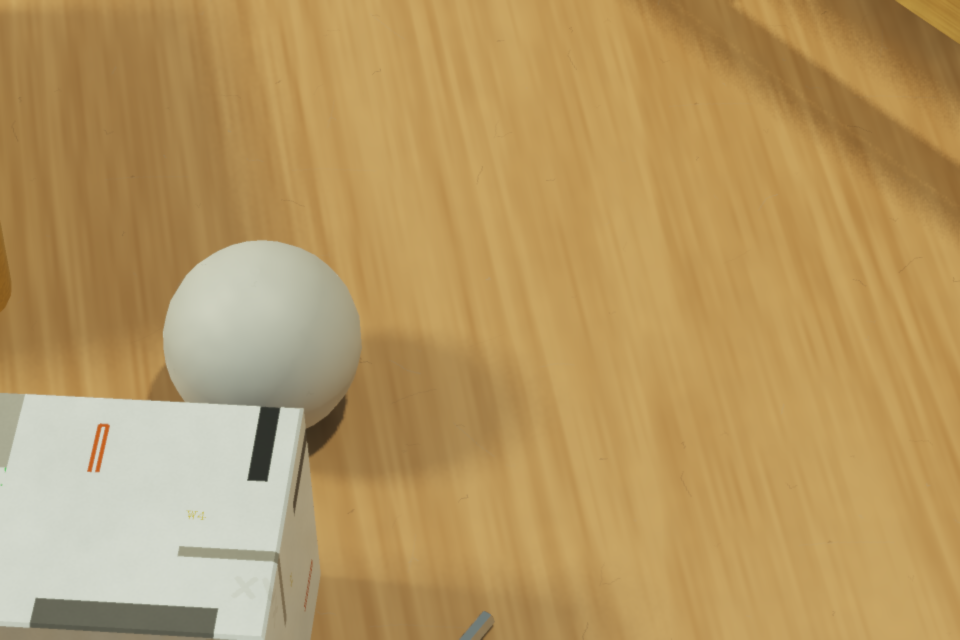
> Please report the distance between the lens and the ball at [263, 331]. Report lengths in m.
Roughly 0.785 metres.
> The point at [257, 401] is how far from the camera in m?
0.790 metres or so.
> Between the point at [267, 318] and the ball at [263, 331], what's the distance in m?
Just about 0.004 metres.
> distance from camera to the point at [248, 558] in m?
It's roughly 0.709 metres from the lens.
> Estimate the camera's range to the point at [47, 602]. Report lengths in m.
Roughly 0.702 metres.
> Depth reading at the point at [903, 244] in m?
Around 0.867 metres.
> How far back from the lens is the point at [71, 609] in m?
It's about 0.701 metres away.
